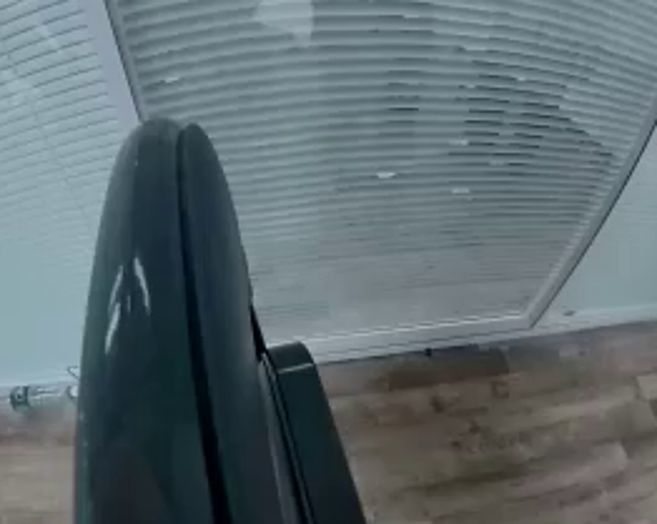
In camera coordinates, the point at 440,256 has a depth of 102cm.
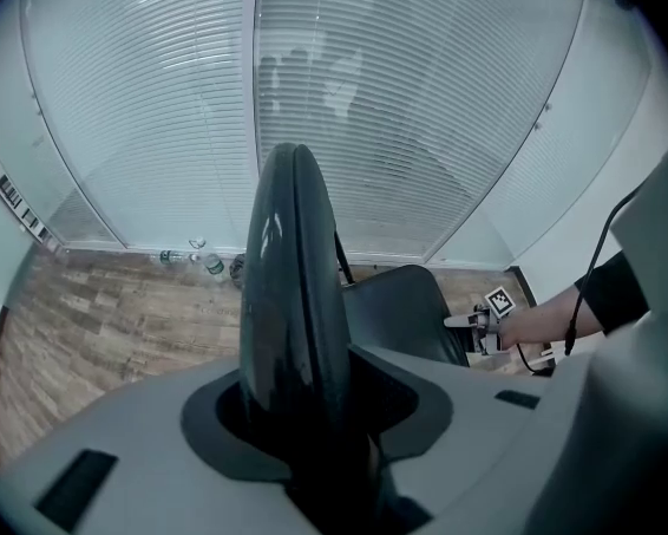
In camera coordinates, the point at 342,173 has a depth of 67cm.
